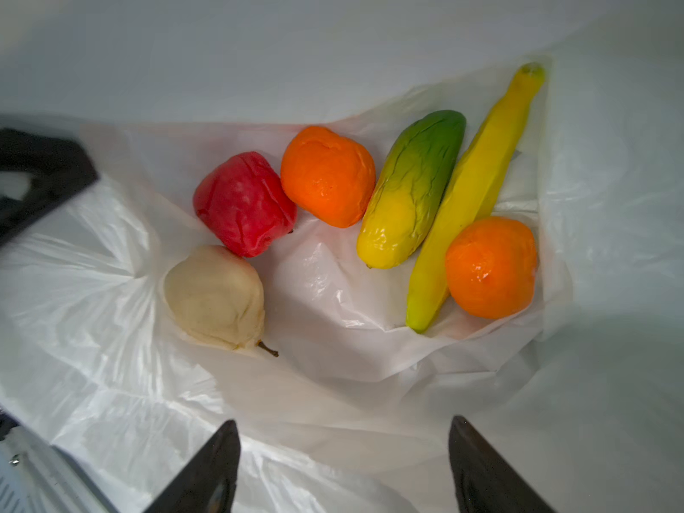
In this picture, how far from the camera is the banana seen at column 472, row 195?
20.2 cm.
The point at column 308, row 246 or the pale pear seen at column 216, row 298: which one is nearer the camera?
The pale pear seen at column 216, row 298.
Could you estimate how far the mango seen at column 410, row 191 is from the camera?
20.5 cm.
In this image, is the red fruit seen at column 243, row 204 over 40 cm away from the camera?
No.
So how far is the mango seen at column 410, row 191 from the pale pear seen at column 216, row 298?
15.8 cm.
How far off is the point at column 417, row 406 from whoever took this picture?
20.9 cm.
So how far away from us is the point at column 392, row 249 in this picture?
21.1 cm.
